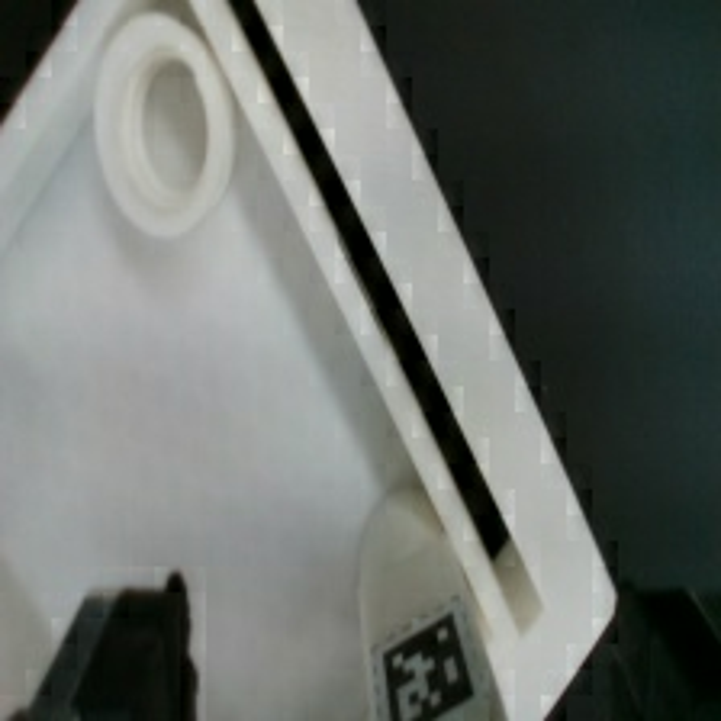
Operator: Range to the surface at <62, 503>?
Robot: Looks like 17 cm.
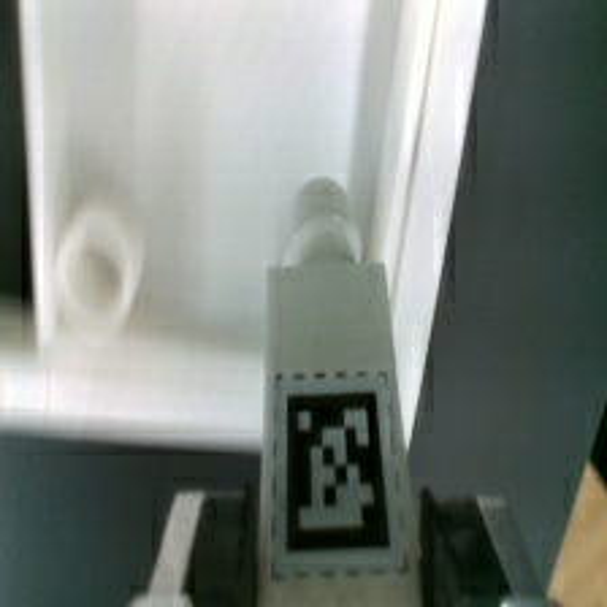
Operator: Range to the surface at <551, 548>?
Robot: Looks like 31 cm.
